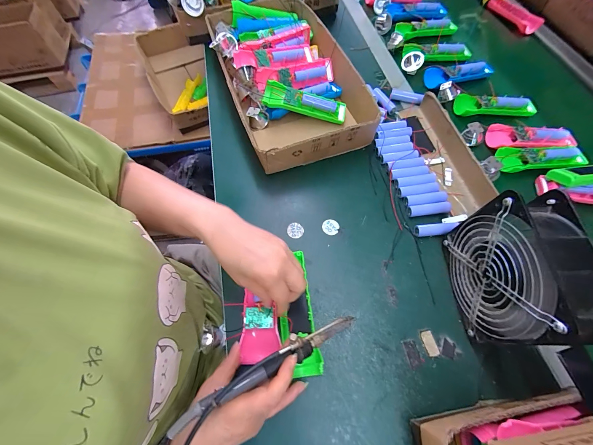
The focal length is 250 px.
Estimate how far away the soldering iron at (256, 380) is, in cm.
25.2
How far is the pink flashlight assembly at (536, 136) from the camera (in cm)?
47.1
